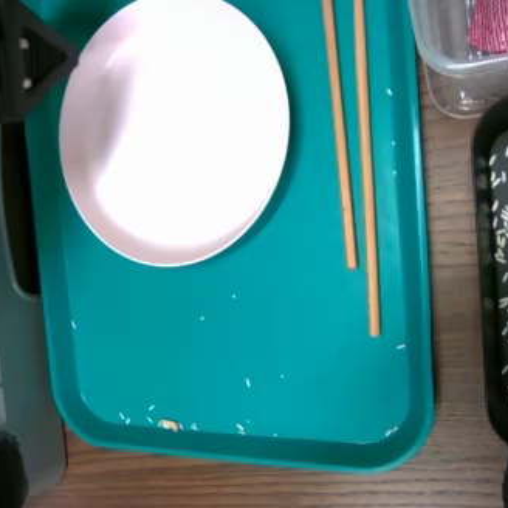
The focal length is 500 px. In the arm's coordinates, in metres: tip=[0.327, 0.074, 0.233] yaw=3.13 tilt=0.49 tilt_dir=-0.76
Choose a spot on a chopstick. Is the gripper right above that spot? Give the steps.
Chopstick: at (370, 233)
Spot straight below the gripper: (402, 299)
Gap right in the picture ≈ -0.019 m
Gap up in the picture ≈ 0.041 m
Picture right, in the arm's axes = (cos(yaw), sin(yaw)) = (cos(3.13), sin(3.13)) = (-1.000, 0.012)
Picture up, in the arm's axes = (-sin(yaw), cos(yaw)) = (-0.012, -1.000)
Move = gap right · picture right + gap up · picture up = -0.019 · (-1.000, 0.012) + 0.041 · (-0.012, -1.000) = (0.019, -0.041) m
New position = tip + move = (0.327, 0.074) + (0.019, -0.041) = (0.346, 0.033) m
Distance to move = √(0.019² + (-0.041)²) = 0.045 m
Lined up (within 0.02 m)? 0.045 ≥ 0.02, so no
